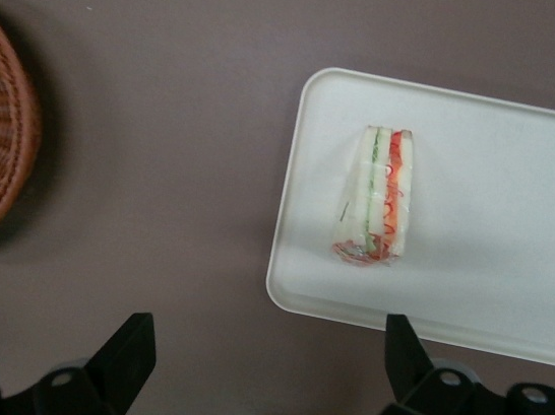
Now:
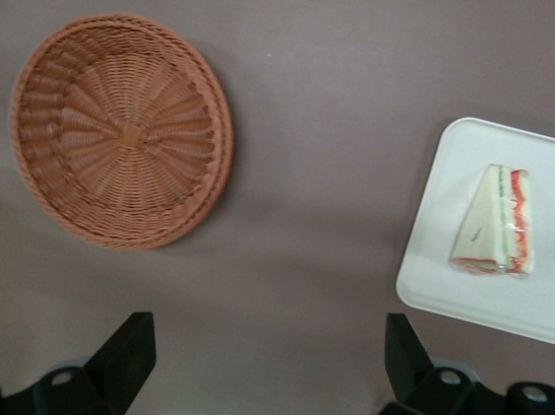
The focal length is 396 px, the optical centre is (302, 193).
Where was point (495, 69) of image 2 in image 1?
[361, 8]
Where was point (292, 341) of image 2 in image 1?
hidden
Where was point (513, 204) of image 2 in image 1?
[388, 170]
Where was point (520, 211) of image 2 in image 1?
[396, 179]
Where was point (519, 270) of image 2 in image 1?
[388, 252]
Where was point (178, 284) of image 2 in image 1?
[6, 300]
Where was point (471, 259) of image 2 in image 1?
[338, 244]
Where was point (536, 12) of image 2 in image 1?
out of view
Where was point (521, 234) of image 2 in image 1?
[391, 206]
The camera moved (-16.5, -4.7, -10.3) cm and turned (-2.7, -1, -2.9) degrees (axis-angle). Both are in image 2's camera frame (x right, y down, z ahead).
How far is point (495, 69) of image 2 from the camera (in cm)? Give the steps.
Same point in image 1: (361, 8)
Lens distortion: small
Corrected for the turn = (361, 8) rotated by (2.7, 1, 2.9) degrees = (380, -12)
Disparity in x = 380 - 495 = -115 px
Pixels from centre = 380 - 302 = 78 px
Depth = (focal length × move right - pixels from centre × move ahead) / disparity = (396 × (-16.5) - 78 × (-10.3)) / (-115) = (-6534 - (-803.4)) / (-115) = -5730.6 / (-115) = 49.8 cm
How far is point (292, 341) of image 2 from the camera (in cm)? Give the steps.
Same point in image 1: hidden, so can't triangulate
Depth by eye ≈ 57.8 cm
